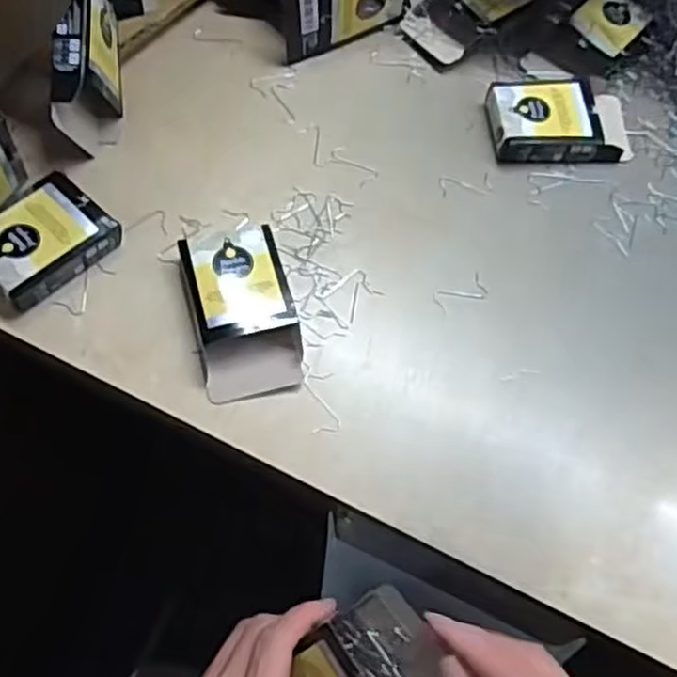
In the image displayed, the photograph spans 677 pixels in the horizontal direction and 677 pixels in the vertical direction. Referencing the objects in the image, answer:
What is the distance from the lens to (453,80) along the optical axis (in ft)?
1.712

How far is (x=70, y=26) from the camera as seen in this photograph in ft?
1.371

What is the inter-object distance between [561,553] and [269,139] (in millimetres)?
319

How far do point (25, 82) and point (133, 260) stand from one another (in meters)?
0.162

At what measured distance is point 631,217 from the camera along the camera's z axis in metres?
0.482

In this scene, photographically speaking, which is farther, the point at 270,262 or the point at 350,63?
the point at 350,63

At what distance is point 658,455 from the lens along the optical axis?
0.411 meters

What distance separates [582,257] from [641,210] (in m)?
0.066

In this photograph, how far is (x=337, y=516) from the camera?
0.393 m

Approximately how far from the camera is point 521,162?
493 millimetres

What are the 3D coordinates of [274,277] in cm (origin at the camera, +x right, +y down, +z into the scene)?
(-3.7, -3.5, 41.2)

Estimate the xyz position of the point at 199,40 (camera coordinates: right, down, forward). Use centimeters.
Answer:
(-10.0, -21.4, 51.1)

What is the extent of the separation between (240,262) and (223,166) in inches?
3.75

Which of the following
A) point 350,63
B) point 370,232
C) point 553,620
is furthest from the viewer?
point 350,63

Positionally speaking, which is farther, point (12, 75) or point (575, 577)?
point (12, 75)

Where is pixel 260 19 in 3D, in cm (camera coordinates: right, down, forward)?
(-5.8, -24.0, 53.3)

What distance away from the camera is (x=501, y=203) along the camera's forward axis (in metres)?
0.476

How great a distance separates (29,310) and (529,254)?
12.15 inches

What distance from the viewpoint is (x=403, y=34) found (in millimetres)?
533

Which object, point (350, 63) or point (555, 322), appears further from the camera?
point (350, 63)

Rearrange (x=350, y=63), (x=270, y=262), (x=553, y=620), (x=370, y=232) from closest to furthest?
(x=553, y=620)
(x=270, y=262)
(x=370, y=232)
(x=350, y=63)

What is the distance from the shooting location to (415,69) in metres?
0.522

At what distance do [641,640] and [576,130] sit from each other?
0.320m
